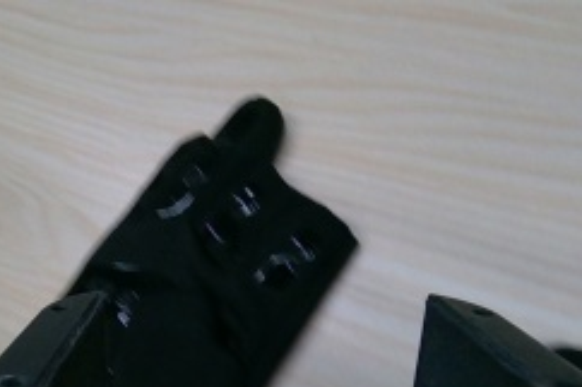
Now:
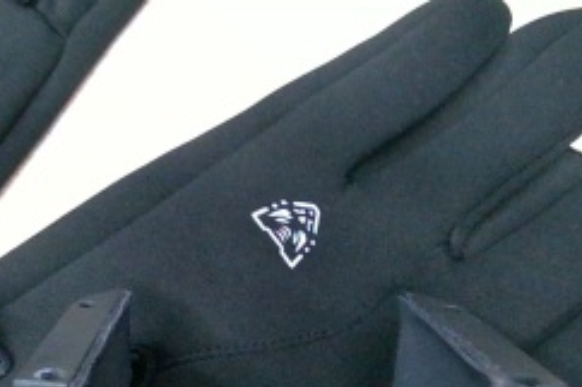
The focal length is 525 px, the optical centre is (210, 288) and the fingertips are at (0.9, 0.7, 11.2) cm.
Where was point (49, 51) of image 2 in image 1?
[238, 381]
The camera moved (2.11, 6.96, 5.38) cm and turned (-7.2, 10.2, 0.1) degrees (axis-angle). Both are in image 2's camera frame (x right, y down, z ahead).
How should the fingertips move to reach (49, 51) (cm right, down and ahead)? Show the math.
Match in image 1: (238, 381)
Lens distortion: small
Corrected for the turn = (238, 381) rotated by (7.2, -10.2, -0.1) degrees = (144, 314)
Shift in y = 314 - 51 = 263 px
Pixels from centre = 314 - 288 = 26 px
Depth = (focal length * move down - pixels from centre * move ahead) / shift = (525 * 6.96 - 26 * 5.38) / 263 = (3654 - 139.88) / 263 = 3514.12 / 263 = 13.4 cm
Right of the camera = (x - centre x) * depth / focal length = (49 - 210) * 13.4 / 525 = -4.1 cm
Down from the camera = (y - centre y) * depth / focal length = (51 - 288) * 13.4 / 525 = -6.0 cm
From the fingertips = (right, down, depth) - fingertips = (-4.1, -6.0, 13.4) - (0.9, 0.7, 11.2) = (-5.0, -6.7, 2.2) cm
Between the fingers? no
